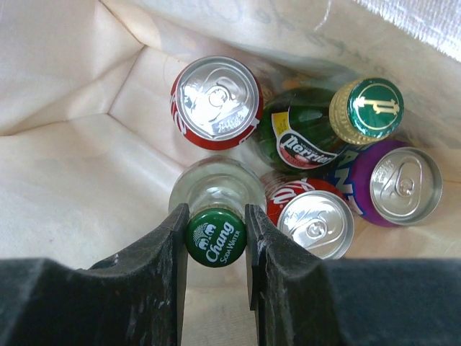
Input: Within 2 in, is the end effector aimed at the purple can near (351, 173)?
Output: no
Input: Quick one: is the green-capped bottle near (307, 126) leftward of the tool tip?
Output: no
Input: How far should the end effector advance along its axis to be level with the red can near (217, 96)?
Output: 2.8 in
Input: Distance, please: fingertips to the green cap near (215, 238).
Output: 2.0 in
